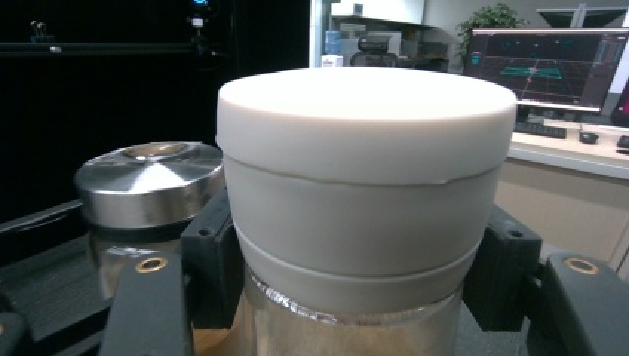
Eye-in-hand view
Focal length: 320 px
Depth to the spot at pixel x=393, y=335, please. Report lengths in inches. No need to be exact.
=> About 3 in from the camera.
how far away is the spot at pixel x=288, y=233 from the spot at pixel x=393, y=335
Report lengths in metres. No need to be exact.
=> Roughly 0.03 m.
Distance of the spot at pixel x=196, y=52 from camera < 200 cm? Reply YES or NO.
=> YES
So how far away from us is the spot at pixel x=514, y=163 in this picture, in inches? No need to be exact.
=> I'd estimate 52 in.
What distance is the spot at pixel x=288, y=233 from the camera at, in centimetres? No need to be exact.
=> Around 6 cm.
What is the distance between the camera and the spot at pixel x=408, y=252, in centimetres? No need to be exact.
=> Looks like 6 cm.
